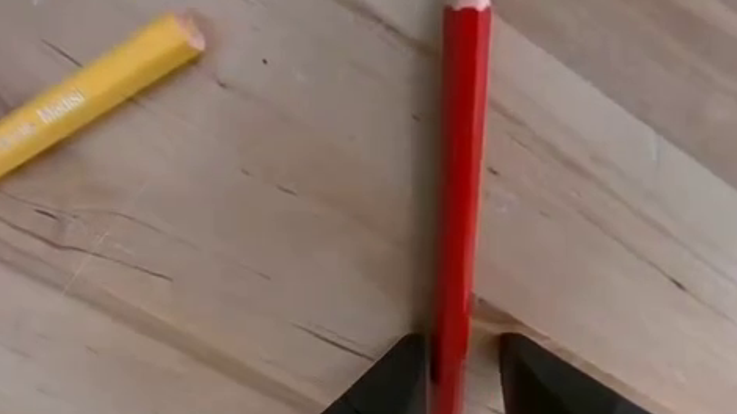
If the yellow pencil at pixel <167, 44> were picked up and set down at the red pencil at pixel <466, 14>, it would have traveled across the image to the right.
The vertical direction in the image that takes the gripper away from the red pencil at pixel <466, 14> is down.
